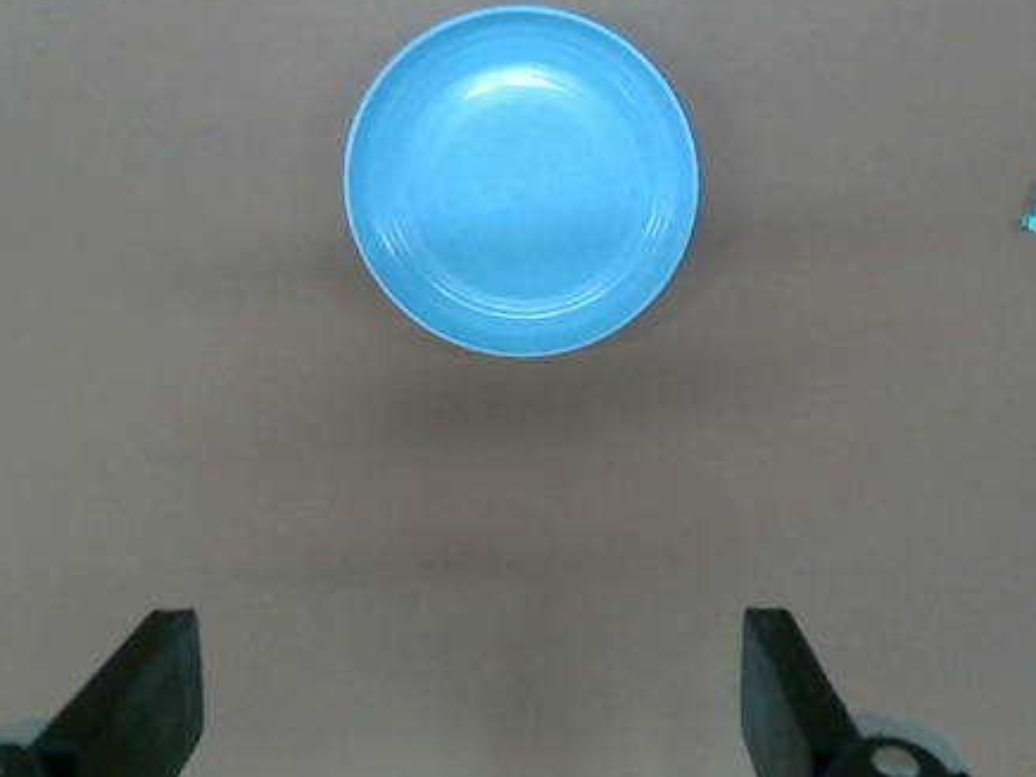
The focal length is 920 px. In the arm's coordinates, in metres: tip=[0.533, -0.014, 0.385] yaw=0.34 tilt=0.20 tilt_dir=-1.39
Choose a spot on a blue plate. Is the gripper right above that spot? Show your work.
Blue plate: at (521, 169)
Where the gripper would land: (534, 202)
Offset right in the image ≈ -0.007 m
Offset up in the image ≈ 0.019 m
Image right, in the arm's axes = (cos(yaw), sin(yaw)) = (cos(0.34), sin(0.34)) = (0.943, 0.333)
Image up, in the arm's axes = (-sin(yaw), cos(yaw)) = (-0.333, 0.943)
Move = offset right · image right + offset up · image up = -0.007 · (0.943, 0.333) + 0.019 · (-0.333, 0.943) = (-0.013, 0.016) m
Target = tip + move = (0.533, -0.014) + (-0.013, 0.016) = (0.520, 0.002) m
Distance to move = √((-0.013)² + 0.016²) = 0.021 m
Lined up (within 0.02 m)? 0.021 ≥ 0.02, so no
